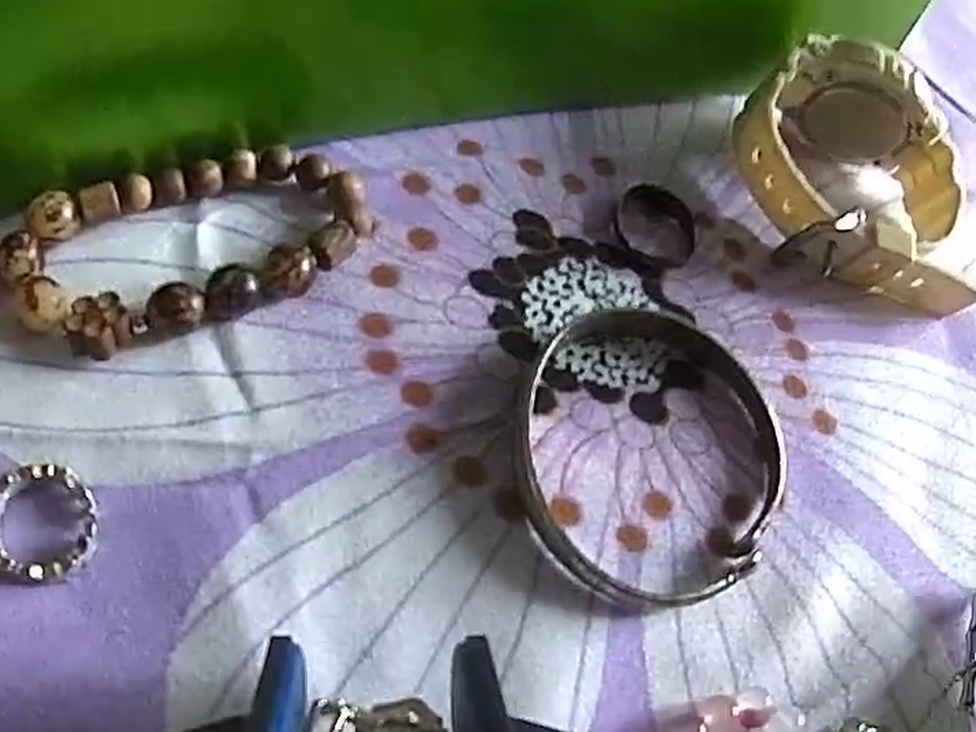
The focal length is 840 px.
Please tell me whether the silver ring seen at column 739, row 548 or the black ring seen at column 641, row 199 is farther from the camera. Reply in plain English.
Of the two, the silver ring seen at column 739, row 548 and the black ring seen at column 641, row 199, the farther is the black ring.
